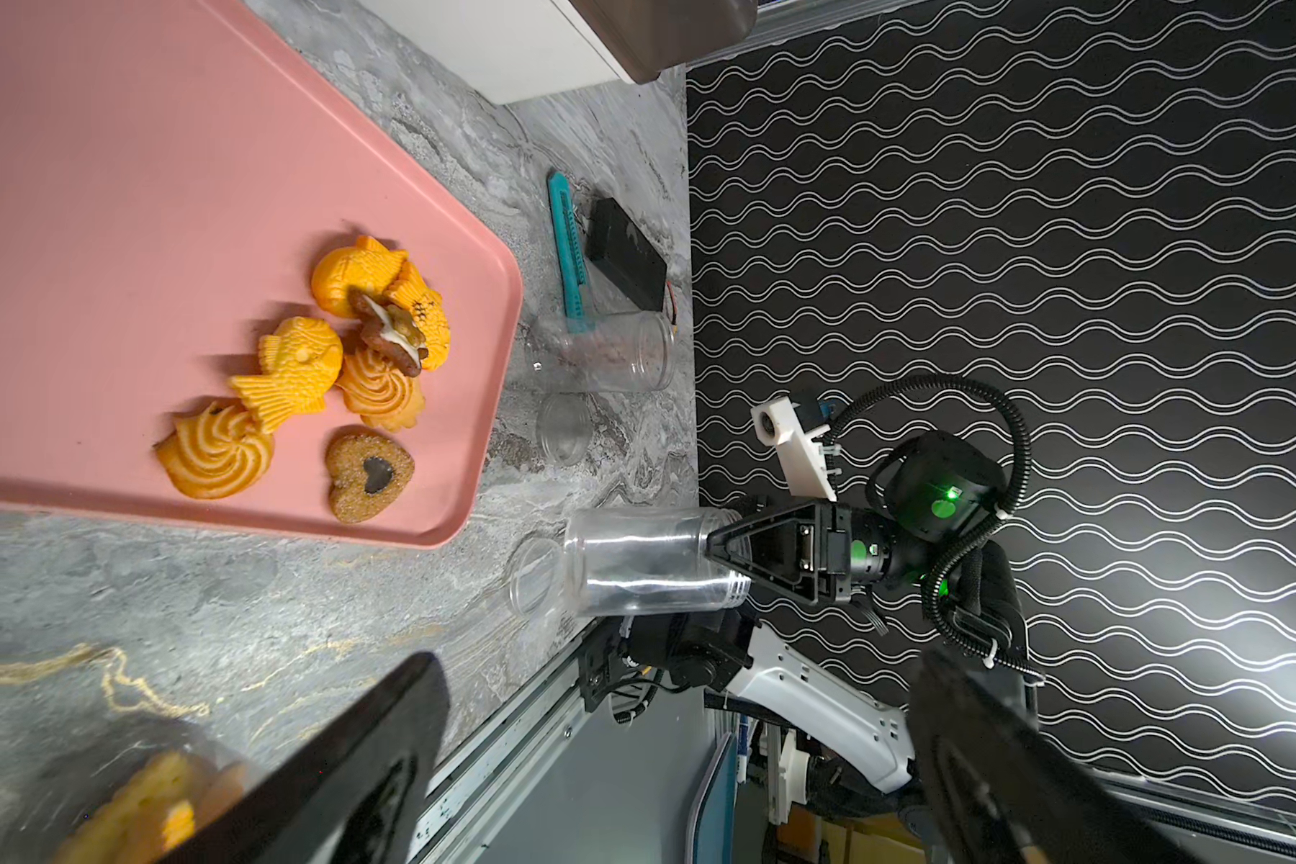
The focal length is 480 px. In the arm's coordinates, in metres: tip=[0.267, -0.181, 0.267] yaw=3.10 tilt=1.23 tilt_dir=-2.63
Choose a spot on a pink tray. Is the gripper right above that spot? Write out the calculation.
Pink tray: at (194, 166)
Going straight down, the gripper lands at: (90, 557)
Offset right in the picture: about 0.022 m
Offset up in the picture: about 0.158 m
Picture right, in the arm's axes = (cos(yaw), sin(yaw)) = (cos(3.10), sin(3.10)) = (-0.999, 0.042)
Picture up, in the arm's axes = (-sin(yaw), cos(yaw)) = (-0.042, -0.999)
Move = offset right * picture right + offset up * picture up = 0.022 * (-0.999, 0.042) + 0.158 * (-0.042, -0.999) = (-0.029, -0.157) m
Target = tip + move = (0.267, -0.181) + (-0.029, -0.157) = (0.238, -0.338) m
Distance to move = sqrt((-0.029)^2 + (-0.157)^2) = 0.160 m
Lined up (within 0.02 m)? 0.160 >= 0.02, so no
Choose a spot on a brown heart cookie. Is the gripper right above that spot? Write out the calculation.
Brown heart cookie: at (367, 463)
Going straight down, the gripper lands at: (90, 557)
Offset right in the picture: about 0.104 m
Offset up in the picture: about 0.030 m
Picture right, in the arm's axes = (cos(yaw), sin(yaw)) = (cos(3.10), sin(3.10)) = (-0.999, 0.042)
Picture up, in the arm's axes = (-sin(yaw), cos(yaw)) = (-0.042, -0.999)
Move = offset right * picture right + offset up * picture up = 0.104 * (-0.999, 0.042) + 0.030 * (-0.042, -0.999) = (-0.105, -0.026) m
Target = tip + move = (0.267, -0.181) + (-0.105, -0.026) = (0.162, -0.207) m
Distance to move = sqrt((-0.105)^2 + (-0.026)^2) = 0.108 m
Lined up (within 0.02 m)? 0.108 >= 0.02, so no
